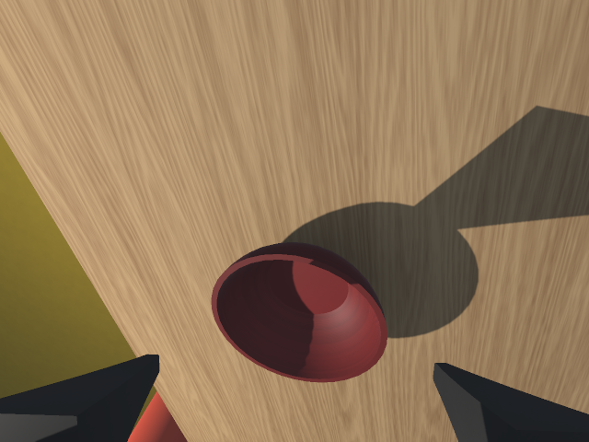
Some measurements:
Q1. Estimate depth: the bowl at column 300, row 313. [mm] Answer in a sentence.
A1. The distance from the camera to the bowl at column 300, row 313 is 210 mm.

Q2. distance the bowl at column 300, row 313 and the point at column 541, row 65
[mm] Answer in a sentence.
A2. The Euclidean distance from the bowl at column 300, row 313 to the point at column 541, row 65 measures 164 mm.

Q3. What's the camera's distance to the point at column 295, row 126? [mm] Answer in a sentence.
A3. The z-distance from the camera to the point at column 295, row 126 is 154 mm.

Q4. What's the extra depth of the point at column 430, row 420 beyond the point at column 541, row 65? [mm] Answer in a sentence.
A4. From the camera, the point at column 430, row 420 is more distant than the point at column 541, row 65 by 122 mm.

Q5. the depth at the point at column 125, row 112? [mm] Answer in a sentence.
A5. The depth of the point at column 125, row 112 is 171 mm.

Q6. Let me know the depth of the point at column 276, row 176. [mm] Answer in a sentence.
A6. The point at column 276, row 176 has a depth from the camera of 170 mm.

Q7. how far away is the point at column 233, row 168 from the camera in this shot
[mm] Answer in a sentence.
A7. The picture puts the point at column 233, row 168 at a depth of 173 mm.

